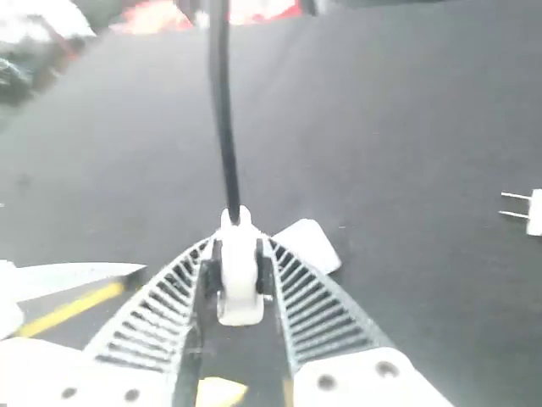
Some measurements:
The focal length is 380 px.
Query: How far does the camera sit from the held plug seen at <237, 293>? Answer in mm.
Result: 120 millimetres
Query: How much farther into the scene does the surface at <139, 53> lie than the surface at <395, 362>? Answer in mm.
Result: 541 millimetres
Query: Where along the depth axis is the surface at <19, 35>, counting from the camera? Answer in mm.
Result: 1678 millimetres
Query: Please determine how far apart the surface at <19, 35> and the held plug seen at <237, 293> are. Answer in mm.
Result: 2031 millimetres
